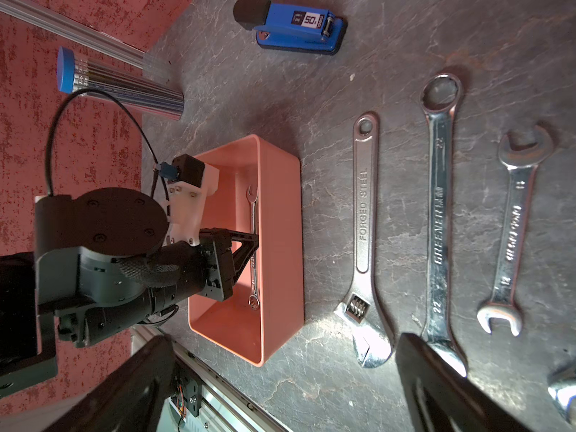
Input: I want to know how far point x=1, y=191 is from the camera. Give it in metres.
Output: 0.54
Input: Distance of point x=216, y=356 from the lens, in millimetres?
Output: 457
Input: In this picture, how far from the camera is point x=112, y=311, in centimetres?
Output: 19
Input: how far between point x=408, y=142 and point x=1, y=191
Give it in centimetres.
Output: 84
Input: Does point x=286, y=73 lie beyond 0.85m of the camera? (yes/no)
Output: No.
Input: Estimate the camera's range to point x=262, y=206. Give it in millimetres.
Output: 255
